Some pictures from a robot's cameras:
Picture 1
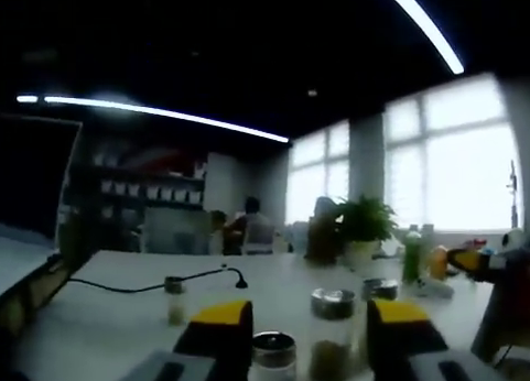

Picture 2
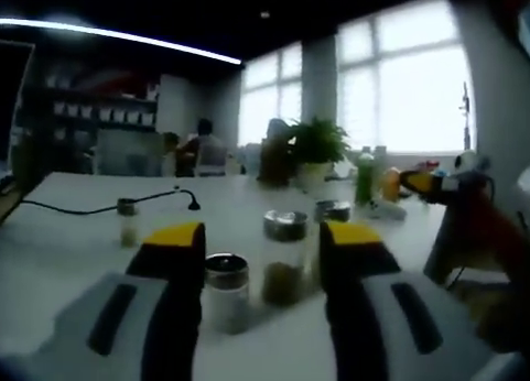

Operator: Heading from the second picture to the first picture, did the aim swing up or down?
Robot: up
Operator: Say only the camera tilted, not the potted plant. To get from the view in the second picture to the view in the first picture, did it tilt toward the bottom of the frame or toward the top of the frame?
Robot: toward the top of the frame
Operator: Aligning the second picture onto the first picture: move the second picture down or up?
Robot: down
